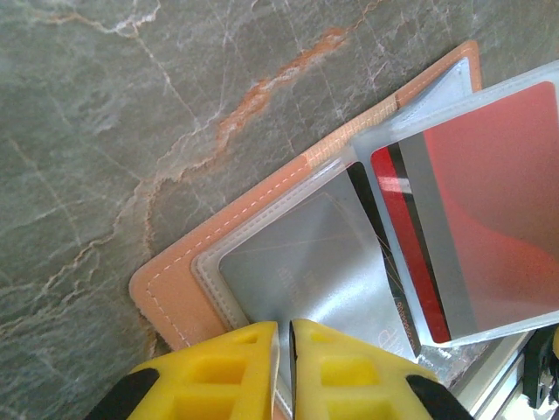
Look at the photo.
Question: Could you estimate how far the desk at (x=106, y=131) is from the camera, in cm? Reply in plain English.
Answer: The distance between the lens and the desk at (x=106, y=131) is 7.0 cm.

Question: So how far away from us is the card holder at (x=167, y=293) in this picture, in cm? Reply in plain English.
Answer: The card holder at (x=167, y=293) appears at a camera distance of 8.3 cm.

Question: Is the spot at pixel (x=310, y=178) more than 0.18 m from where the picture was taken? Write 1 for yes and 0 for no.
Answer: 0

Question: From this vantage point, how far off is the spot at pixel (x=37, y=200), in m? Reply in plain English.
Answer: The range from the camera to the spot at pixel (x=37, y=200) is 0.065 m.

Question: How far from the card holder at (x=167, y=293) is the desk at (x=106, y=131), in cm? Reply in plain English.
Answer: The distance of the desk at (x=106, y=131) from the card holder at (x=167, y=293) is about 3.9 cm.

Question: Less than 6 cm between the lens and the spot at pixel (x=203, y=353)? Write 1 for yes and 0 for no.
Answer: 0

